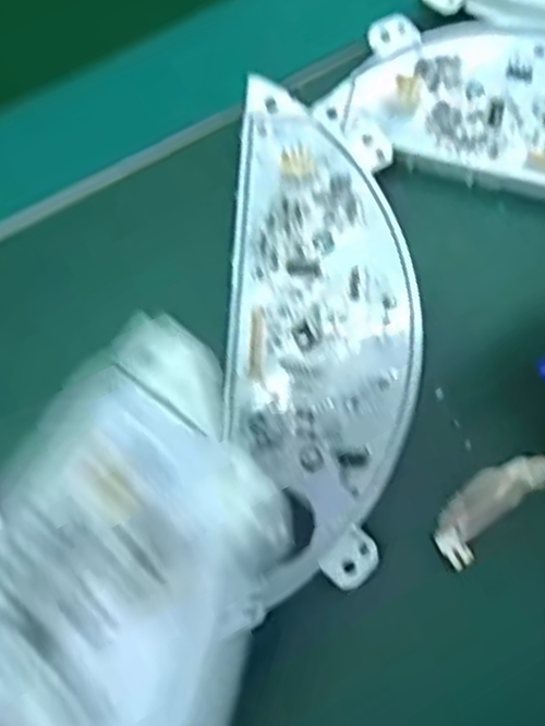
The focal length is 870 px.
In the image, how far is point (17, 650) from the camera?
0.669 ft

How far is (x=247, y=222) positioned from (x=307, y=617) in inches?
5.55

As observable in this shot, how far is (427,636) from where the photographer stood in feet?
1.095

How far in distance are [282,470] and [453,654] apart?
103mm

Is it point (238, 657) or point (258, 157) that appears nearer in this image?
point (238, 657)

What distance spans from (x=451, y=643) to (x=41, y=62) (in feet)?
1.287

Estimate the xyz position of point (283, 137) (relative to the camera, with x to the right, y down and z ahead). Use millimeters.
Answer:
(4, -80, 302)

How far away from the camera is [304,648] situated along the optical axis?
32.5 cm

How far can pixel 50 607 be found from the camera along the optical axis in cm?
20.4

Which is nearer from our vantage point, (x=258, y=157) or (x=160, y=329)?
(x=160, y=329)

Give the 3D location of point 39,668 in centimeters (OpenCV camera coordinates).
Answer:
(-4.7, 6.2, 20.2)

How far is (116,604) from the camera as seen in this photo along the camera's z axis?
0.202 meters

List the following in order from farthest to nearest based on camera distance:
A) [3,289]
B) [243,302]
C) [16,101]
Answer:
[16,101]
[3,289]
[243,302]

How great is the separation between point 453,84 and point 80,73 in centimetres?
29.3

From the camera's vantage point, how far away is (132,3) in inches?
20.35

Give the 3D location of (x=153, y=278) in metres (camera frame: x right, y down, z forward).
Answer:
(-0.068, -0.050, 0.511)

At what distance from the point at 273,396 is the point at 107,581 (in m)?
0.105

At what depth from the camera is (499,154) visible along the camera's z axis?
30.4 cm

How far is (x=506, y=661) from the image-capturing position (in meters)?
0.332

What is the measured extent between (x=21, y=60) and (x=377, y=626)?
1.239ft

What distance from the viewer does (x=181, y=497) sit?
0.203 meters

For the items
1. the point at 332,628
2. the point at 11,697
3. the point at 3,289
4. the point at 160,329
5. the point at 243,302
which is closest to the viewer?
the point at 11,697
